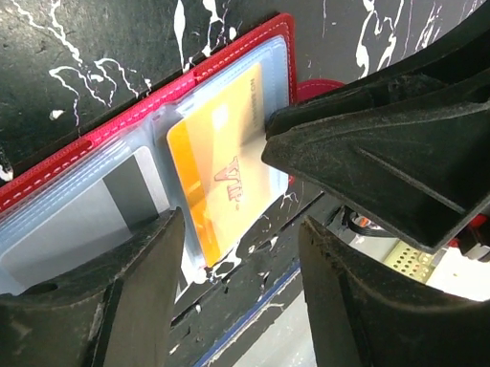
If the wrist rolled 180 degrees so the camera is upside down, would the grey credit card @ x=78, y=225 show up to the right or left of the orange credit card @ x=222, y=172? Answer in JSON.
Answer: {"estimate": "right"}
Which one, the grey credit card @ x=78, y=225 or the orange credit card @ x=222, y=172, is not the rightmost of the two? Answer in JSON.
Answer: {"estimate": "the grey credit card"}
